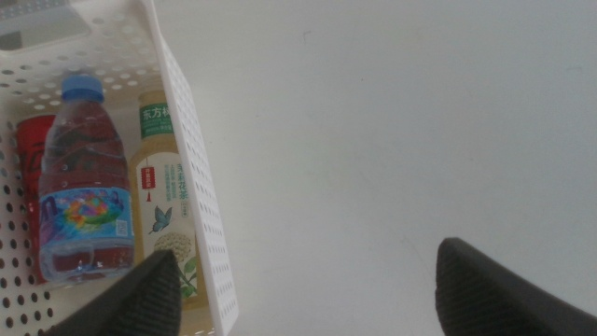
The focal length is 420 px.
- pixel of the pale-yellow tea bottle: (168, 205)
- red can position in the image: (34, 148)
